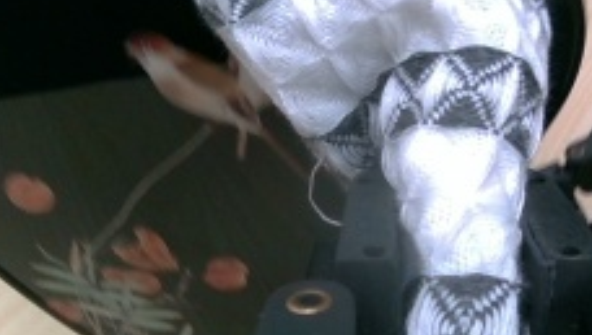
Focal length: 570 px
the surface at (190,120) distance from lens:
15.7 cm
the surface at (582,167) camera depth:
18.3 cm
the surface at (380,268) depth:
7.1 cm
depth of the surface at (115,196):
18.4 cm
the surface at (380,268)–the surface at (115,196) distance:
13.0 cm
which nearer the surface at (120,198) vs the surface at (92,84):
the surface at (92,84)
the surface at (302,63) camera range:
8.5 cm
